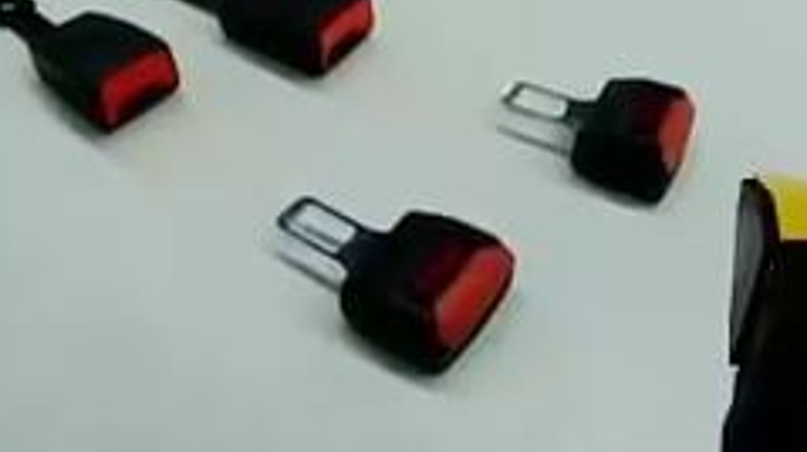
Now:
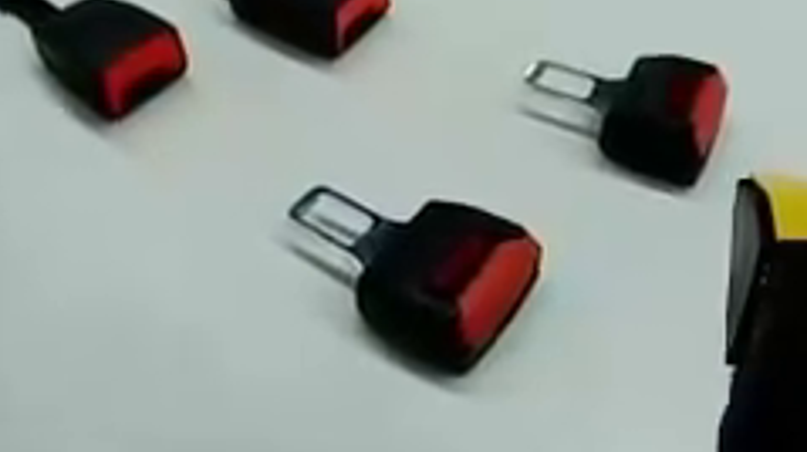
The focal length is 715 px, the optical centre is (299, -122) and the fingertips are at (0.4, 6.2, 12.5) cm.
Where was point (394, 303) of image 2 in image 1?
[376, 307]
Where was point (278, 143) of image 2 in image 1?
[266, 156]
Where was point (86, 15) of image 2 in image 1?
[81, 30]
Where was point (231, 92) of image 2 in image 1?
[221, 107]
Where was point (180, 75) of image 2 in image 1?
[173, 91]
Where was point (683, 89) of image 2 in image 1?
[652, 110]
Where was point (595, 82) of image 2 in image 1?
[569, 103]
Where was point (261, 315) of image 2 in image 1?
[249, 320]
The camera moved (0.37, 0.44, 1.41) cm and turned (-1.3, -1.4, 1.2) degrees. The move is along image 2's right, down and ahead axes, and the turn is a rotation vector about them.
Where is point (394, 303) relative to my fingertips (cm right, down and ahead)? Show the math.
Same point in image 1: (376, 307)
Lens distortion: too large to triangulate
Estimated depth ≈ 19.1 cm
Right of the camera ≈ 2.9 cm
Down from the camera ≈ 13.1 cm
Offset = (right, down, depth) - fingertips = (2.9, 13.1, 19.1) - (0.4, 6.2, 12.5) = (2.5, 6.9, 6.6) cm
If I closed now, would that point be between the fingertips? no
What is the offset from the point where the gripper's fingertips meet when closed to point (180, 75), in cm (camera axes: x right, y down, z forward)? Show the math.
Same point in image 1: (173, 91)
Lens distortion: too large to triangulate
Estimated depth ≈ 33.0 cm
Right of the camera ≈ -5.7 cm
Down from the camera ≈ 9.4 cm
Offset = (right, down, depth) - fingertips = (-5.7, 9.4, 33.0) - (0.4, 6.2, 12.5) = (-6.1, 3.2, 20.5) cm
If I closed now, would that point be between the fingertips? no
